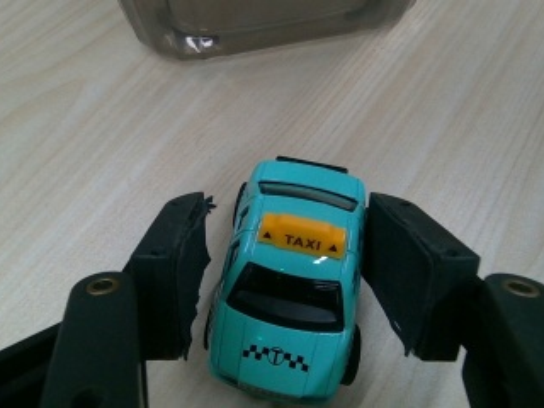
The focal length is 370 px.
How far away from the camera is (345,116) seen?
148 mm

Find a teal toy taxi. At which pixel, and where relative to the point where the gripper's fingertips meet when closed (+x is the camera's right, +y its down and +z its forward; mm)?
[294,281], offset (1, 11, -26)

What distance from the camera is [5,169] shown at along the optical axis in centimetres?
13.3

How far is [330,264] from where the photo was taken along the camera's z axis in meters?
0.083

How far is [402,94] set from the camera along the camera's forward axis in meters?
0.153

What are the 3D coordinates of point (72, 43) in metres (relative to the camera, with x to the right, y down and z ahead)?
(-0.089, -0.072, 0.160)

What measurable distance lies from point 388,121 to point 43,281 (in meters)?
0.137

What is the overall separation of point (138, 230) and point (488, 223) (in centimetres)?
12.1

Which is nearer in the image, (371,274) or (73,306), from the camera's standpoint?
(73,306)

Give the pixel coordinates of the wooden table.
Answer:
(22, 128)

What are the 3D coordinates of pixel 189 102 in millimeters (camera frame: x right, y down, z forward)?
(-34, -41, 148)

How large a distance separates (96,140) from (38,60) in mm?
54

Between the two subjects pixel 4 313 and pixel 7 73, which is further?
pixel 7 73

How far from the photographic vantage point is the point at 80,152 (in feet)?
0.449

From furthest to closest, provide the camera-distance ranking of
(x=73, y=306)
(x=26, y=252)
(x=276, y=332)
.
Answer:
(x=26, y=252), (x=276, y=332), (x=73, y=306)

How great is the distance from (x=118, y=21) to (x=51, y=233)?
10.4cm

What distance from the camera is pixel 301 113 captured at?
148 mm

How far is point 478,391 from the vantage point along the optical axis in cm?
6.9

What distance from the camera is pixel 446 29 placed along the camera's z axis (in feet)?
0.557
